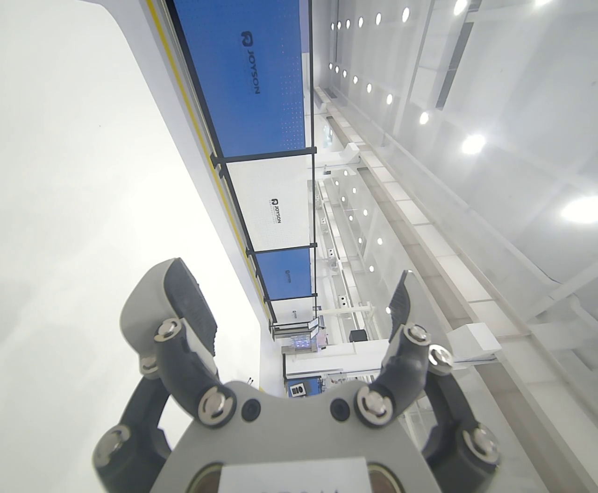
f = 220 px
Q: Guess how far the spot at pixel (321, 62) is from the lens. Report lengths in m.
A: 6.77
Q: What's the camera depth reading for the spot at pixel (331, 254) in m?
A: 6.46
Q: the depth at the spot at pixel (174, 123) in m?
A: 1.45
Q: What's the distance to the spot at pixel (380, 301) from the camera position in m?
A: 5.69
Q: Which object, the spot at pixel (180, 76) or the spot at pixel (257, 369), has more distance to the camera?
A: spot at pixel (180, 76)
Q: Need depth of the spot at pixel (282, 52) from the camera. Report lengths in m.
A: 1.64
